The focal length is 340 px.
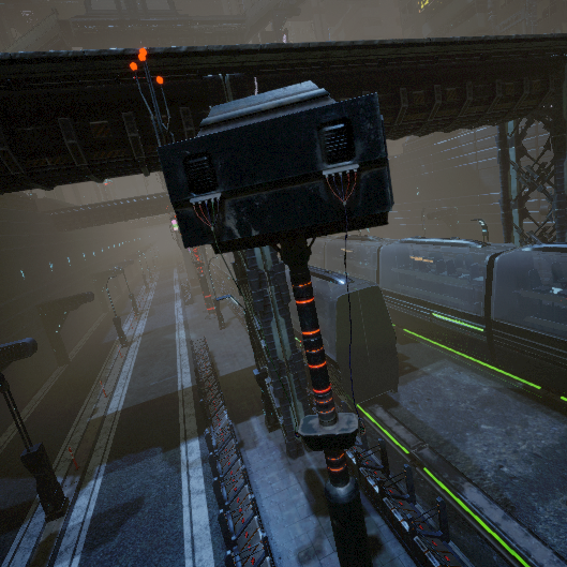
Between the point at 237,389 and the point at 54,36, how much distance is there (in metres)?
41.0

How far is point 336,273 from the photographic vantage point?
14.8 m

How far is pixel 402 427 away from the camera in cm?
1260

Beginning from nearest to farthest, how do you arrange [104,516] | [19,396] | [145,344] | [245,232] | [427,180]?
1. [245,232]
2. [104,516]
3. [19,396]
4. [145,344]
5. [427,180]

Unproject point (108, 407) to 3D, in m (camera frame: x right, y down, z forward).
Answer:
(-9.08, 6.51, 18.58)

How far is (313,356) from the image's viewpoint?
15.8 ft

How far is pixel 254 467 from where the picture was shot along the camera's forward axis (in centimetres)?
1181

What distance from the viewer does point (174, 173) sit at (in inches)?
165

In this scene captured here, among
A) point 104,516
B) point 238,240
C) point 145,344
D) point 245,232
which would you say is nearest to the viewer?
point 245,232

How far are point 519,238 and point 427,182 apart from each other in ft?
82.5

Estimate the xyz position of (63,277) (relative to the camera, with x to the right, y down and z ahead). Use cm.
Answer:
(-2046, -62, 3340)

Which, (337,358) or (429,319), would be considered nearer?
(337,358)

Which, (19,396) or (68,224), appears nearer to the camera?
(19,396)

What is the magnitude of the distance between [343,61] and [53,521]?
55.7 feet

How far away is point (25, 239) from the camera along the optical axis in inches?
1064

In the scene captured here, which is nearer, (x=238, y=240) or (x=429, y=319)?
(x=238, y=240)

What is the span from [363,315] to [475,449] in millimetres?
6036

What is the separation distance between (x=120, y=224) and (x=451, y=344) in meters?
78.9

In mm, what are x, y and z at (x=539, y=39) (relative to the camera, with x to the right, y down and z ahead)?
(8531, -8120, 10872)

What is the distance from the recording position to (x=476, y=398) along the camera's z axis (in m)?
14.3

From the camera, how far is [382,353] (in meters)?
13.9

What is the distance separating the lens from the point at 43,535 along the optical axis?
11055 millimetres

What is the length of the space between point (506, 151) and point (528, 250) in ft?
19.7
